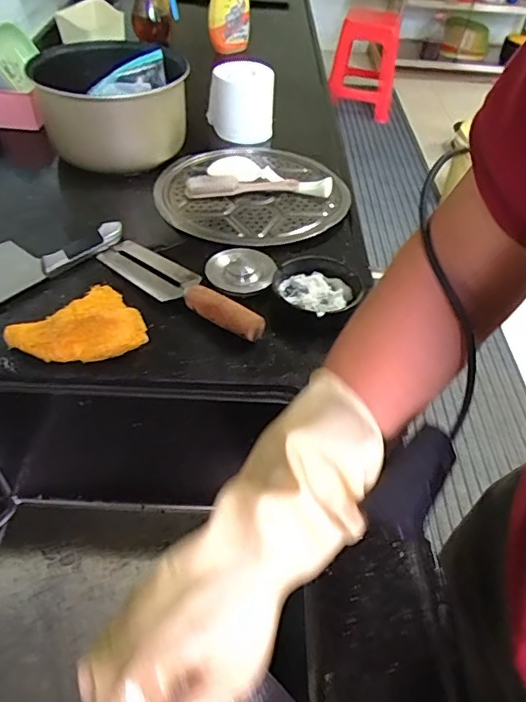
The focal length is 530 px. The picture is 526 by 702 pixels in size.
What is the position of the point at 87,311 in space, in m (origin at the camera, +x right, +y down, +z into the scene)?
(-0.172, -0.039, 0.520)

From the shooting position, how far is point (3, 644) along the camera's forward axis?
55.4 centimetres

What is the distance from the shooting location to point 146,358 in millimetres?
551

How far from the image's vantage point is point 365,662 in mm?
360

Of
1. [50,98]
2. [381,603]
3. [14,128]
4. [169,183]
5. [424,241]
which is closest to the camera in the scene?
[424,241]

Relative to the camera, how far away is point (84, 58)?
0.824 m

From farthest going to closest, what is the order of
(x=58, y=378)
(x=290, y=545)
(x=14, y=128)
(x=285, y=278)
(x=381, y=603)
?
(x=14, y=128), (x=285, y=278), (x=58, y=378), (x=381, y=603), (x=290, y=545)

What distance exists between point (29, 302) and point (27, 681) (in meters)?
0.396

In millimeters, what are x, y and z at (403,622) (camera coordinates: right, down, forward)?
(101, 195, 380)

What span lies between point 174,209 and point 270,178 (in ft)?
0.538

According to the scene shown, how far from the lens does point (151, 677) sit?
0.864 ft

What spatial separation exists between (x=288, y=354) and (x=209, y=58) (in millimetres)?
969

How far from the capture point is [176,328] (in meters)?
0.582

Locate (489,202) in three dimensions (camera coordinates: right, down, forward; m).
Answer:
(0.113, -0.074, 0.265)

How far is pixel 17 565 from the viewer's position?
61.2 centimetres

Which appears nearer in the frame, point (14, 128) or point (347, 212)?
point (347, 212)

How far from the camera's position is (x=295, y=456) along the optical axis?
29.9cm

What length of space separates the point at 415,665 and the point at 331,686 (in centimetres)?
6.0

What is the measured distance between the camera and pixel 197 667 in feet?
0.886

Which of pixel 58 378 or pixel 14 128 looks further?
pixel 14 128

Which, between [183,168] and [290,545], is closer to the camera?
[290,545]

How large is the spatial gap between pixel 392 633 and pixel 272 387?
9.62 inches

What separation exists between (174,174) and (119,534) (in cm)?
52.6
